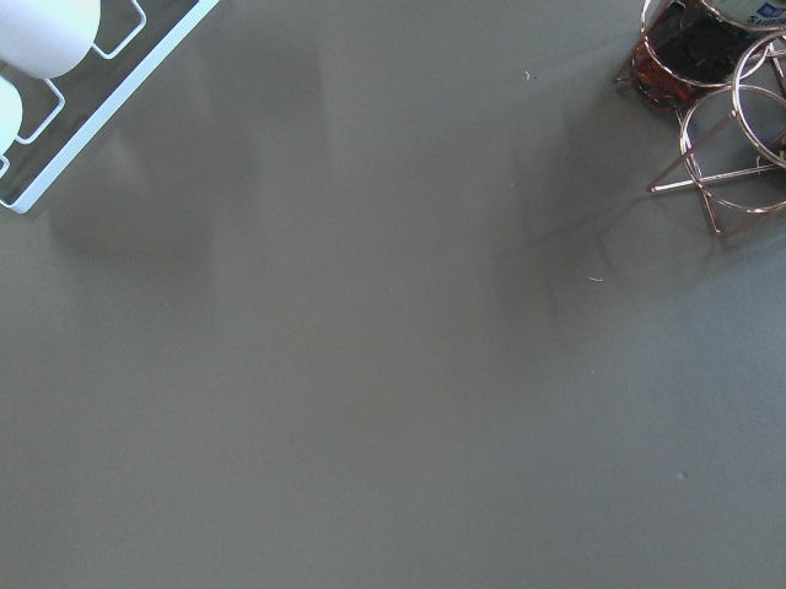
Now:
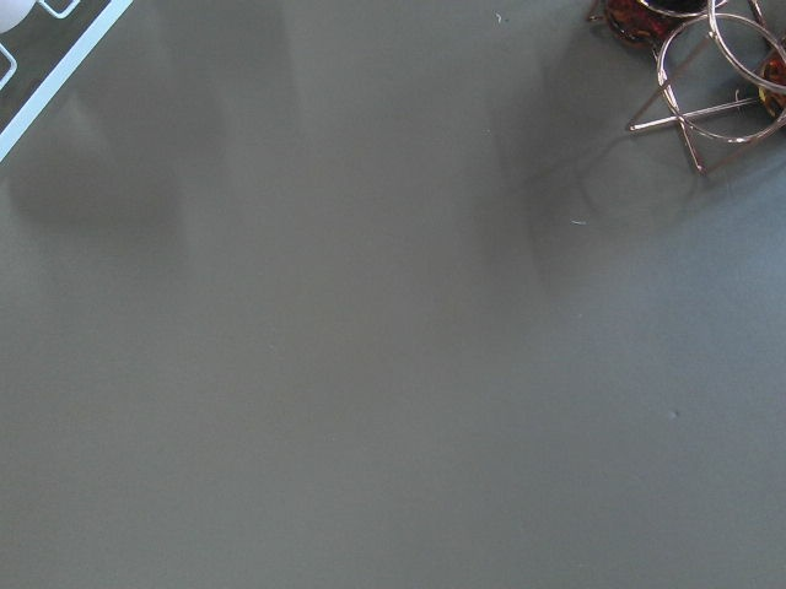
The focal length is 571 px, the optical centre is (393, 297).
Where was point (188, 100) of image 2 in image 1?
[225, 141]
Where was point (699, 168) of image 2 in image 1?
[717, 232]
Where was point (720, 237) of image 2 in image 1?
[736, 301]
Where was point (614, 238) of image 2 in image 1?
[630, 296]
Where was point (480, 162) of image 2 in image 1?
[502, 215]
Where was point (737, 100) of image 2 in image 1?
[758, 165]
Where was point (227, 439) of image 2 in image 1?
[242, 472]
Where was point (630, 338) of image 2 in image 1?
[642, 396]
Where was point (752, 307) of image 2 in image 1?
[765, 372]
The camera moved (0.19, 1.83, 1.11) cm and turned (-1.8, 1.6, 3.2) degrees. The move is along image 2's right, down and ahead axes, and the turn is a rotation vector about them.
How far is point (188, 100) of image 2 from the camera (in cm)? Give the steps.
In image 1: (225, 141)
Lens distortion: small
Without the rotation = (225, 141) rotated by (1.8, -1.6, -3.2) degrees = (197, 130)
Parallax in y = 130 - 100 = 30 px
Pixels from centre = 130 - 297 = -167 px
Depth = (focal length * move down - pixels from centre * move ahead) / parallax = (571 * 1.83 - (-167) * 1.11) / 30 = (1044.93 - (-185.37)) / 30 = 1230.3 / 30 = 41.0 cm
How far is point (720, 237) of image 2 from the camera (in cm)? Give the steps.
In image 1: (736, 301)
Lens distortion: small
Without the rotation = (736, 301) rotated by (1.8, -1.6, -3.2) degrees = (714, 265)
Parallax in y = 265 - 237 = 28 px
Pixels from centre = 265 - 297 = -32 px
Depth = (focal length * move down - pixels from centre * move ahead) / parallax = (571 * 1.83 - (-32) * 1.11) / 28 = (1044.93 - (-35.52)) / 28 = 1080.45 / 28 = 38.6 cm
